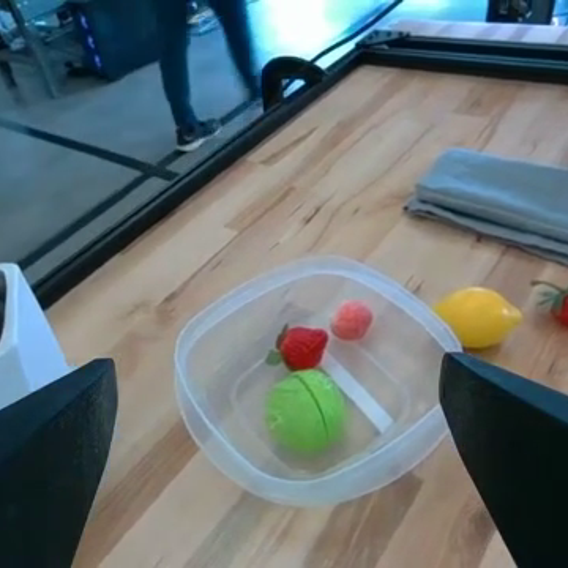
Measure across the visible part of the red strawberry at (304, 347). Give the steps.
Real size ≈ 3.3 cm
Endpoints: (280, 347), (325, 347)
Apparent size = 325 - 280 = 45 px
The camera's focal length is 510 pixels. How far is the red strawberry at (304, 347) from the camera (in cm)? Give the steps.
Depth = focal length · real size / apparent size = 510 · 3.3 / 45 = 37.4 cm
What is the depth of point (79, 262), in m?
0.517
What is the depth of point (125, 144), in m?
2.862
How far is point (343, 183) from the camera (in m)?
0.558
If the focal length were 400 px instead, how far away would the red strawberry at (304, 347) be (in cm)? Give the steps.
Depth = focal length · real size / apparent size = 400 · 3.3 / 45 = 29.3 cm
